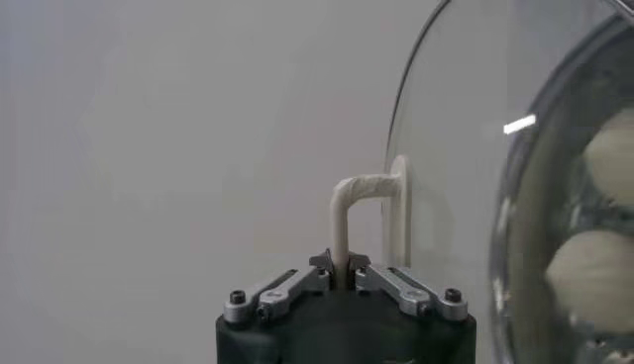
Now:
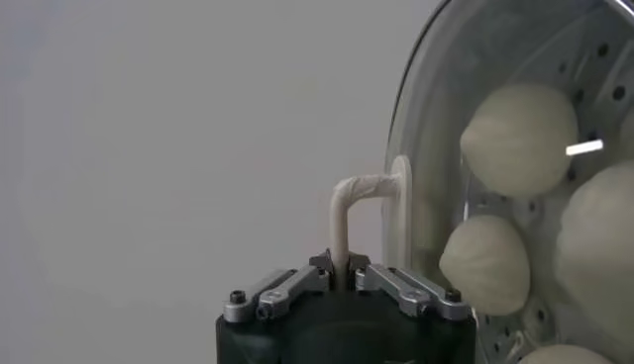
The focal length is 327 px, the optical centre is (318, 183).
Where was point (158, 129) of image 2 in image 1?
[262, 136]
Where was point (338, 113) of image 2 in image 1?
[424, 138]
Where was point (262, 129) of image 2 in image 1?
[351, 145]
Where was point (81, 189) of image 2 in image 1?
[194, 180]
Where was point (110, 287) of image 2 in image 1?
[205, 268]
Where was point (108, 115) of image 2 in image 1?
[222, 120]
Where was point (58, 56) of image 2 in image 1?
[191, 70]
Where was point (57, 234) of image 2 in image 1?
[170, 216]
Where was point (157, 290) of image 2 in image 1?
[244, 278]
